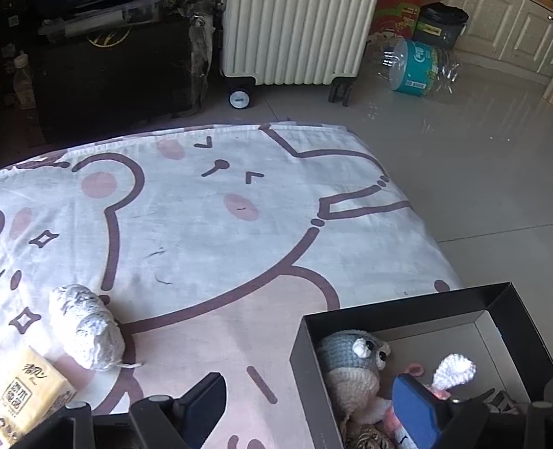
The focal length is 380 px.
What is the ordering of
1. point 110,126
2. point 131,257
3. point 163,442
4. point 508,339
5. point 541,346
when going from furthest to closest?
point 110,126, point 131,257, point 508,339, point 541,346, point 163,442

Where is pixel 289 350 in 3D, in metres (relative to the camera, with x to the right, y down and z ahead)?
(0.010, 0.102, 0.299)

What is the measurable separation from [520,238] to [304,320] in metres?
0.70

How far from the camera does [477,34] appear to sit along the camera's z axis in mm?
1432

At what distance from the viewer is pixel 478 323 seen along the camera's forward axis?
326mm

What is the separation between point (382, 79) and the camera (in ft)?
3.70

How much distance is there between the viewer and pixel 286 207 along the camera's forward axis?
16.54 inches

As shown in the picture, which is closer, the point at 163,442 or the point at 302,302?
the point at 163,442

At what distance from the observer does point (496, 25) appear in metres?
1.41

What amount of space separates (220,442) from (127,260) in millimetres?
194

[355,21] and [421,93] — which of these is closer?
[355,21]

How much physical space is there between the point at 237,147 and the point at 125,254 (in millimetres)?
207

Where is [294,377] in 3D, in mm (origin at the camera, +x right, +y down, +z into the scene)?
(13, 119, 279)

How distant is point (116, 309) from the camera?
0.31 m

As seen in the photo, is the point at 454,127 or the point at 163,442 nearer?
the point at 163,442

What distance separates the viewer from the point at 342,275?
1.179 ft

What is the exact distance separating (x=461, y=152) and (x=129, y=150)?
0.82m

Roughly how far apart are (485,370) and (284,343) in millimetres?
192

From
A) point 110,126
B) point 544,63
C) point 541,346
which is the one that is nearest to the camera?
point 541,346

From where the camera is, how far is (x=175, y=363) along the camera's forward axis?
0.28m

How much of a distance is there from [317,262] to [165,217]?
166 millimetres

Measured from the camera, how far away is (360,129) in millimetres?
905

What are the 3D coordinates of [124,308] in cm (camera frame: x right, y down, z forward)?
(-13.6, 6.9, 31.1)
